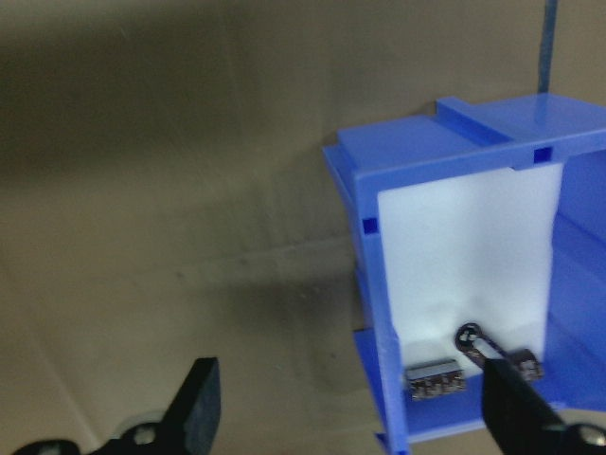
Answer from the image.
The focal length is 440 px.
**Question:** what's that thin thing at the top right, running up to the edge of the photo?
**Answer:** it's a thin, dark bluish strip, but it's hard to say exactly what it is.

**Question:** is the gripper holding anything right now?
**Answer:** no, the fingers are apart and there's nothing between them that it's holding.

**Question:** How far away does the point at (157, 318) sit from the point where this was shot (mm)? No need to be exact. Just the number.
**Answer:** 408

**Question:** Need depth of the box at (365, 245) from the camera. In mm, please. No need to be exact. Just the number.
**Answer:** 244

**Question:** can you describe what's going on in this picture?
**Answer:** a blue plastic bin with a white bottom sits on the right side of a plain brownish surface, with a few small dark and metallic items inside it. two black gripper fingers reach in from the bottom edge, and the left part of the surface is mostly empty with some soft shadows.

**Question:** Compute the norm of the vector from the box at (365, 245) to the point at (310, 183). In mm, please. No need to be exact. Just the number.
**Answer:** 135

